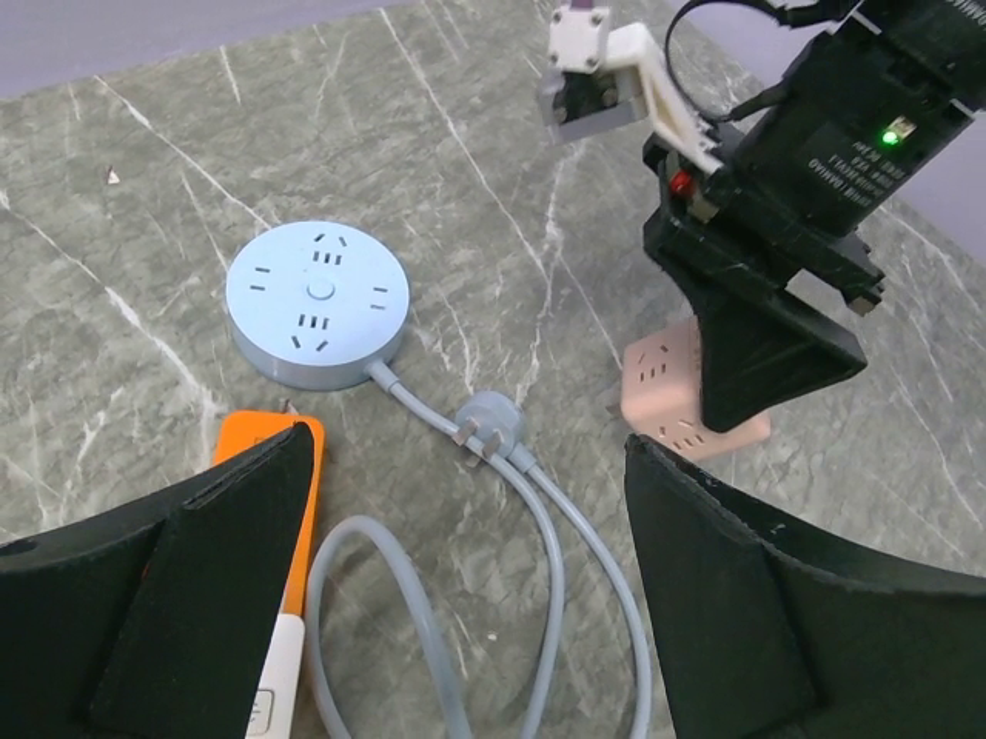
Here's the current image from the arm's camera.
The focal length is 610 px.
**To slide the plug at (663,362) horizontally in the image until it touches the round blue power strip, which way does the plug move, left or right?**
left

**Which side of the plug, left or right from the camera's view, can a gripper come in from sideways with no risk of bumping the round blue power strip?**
right

